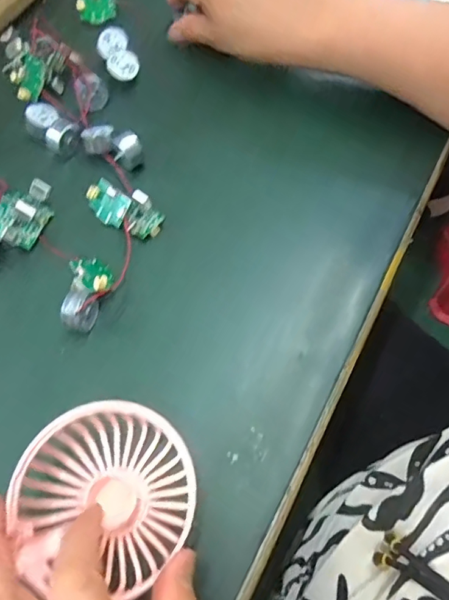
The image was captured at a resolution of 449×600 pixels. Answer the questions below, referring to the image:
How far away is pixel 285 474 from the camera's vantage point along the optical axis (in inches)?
10.31

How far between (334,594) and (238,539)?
111mm

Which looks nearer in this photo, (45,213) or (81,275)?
(81,275)

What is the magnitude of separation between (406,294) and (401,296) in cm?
1.2

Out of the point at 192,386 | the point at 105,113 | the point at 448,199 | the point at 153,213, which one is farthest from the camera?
the point at 448,199

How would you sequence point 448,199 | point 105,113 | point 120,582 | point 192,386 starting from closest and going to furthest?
1. point 120,582
2. point 192,386
3. point 105,113
4. point 448,199

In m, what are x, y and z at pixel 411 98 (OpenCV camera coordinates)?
(0.134, -0.144, 0.345)

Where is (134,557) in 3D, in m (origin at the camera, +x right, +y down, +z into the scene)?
(-0.046, 0.131, 0.244)

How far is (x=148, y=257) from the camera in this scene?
32.7 centimetres

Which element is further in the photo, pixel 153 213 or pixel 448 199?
pixel 448 199

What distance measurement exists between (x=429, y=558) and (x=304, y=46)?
0.333 metres

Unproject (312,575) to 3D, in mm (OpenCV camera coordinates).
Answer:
(62, 194, 338)

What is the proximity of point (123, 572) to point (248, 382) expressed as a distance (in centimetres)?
11.7

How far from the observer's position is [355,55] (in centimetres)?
33.5

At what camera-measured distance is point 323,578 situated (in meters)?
0.327

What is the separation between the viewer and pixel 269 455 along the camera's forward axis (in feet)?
0.872

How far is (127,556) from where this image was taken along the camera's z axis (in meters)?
0.244

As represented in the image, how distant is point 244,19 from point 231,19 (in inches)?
0.42

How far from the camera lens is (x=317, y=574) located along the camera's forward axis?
33.5 centimetres

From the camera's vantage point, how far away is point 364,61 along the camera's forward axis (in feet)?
1.102

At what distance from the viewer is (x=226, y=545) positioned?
9.68 inches

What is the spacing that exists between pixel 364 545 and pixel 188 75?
0.367m

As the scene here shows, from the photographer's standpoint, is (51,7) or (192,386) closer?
(192,386)
